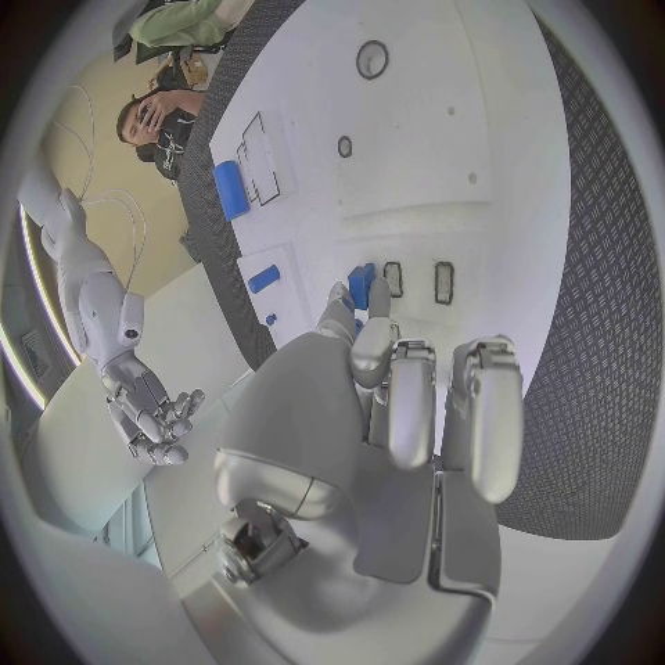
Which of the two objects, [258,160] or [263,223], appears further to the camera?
[263,223]

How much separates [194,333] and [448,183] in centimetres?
155.7

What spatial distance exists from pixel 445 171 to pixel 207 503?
1.658 meters

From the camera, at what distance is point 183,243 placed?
1853mm

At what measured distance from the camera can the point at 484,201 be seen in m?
0.073

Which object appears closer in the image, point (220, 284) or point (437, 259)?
point (437, 259)

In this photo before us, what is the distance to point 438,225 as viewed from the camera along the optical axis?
0.321 feet

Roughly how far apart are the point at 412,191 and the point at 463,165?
0.033 meters

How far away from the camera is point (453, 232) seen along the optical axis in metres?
0.094

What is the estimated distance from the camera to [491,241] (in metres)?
0.083

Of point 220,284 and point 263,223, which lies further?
point 220,284

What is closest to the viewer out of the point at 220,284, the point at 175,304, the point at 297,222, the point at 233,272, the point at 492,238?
the point at 492,238

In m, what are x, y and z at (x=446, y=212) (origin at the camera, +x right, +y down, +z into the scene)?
(0.065, -0.057, 0.091)

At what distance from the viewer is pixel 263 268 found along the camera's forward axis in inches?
9.21

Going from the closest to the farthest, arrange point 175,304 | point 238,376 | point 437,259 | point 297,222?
point 437,259, point 297,222, point 175,304, point 238,376

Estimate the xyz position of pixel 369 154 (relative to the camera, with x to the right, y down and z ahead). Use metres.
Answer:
(0.021, -0.092, 0.100)

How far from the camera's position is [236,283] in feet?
1.223

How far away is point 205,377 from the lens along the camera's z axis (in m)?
1.284

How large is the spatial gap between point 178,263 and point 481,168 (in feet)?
9.062

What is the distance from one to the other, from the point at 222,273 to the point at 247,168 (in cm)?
30.4

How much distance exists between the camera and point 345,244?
0.149 meters

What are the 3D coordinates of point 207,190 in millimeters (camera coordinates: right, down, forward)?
(-258, -229, 285)

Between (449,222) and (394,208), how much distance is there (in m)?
0.036
